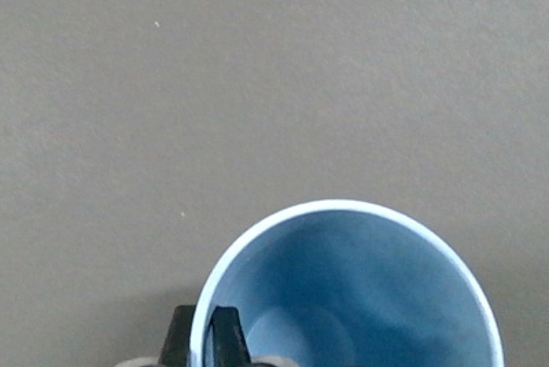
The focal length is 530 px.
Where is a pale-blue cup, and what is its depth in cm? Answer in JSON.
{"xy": [336, 285], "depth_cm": 19.7}
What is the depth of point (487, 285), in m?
0.245
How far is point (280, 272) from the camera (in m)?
0.202
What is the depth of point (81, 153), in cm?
23.7
